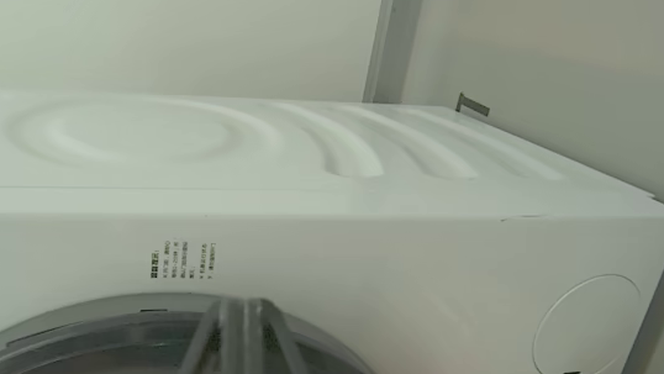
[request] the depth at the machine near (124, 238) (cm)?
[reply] 39.9cm
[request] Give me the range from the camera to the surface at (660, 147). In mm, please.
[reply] 580mm
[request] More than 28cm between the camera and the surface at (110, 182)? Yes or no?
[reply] yes
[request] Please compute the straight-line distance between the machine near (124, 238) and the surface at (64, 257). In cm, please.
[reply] 4.3cm
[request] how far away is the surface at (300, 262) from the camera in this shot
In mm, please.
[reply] 433mm
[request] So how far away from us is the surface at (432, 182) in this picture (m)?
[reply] 0.518m
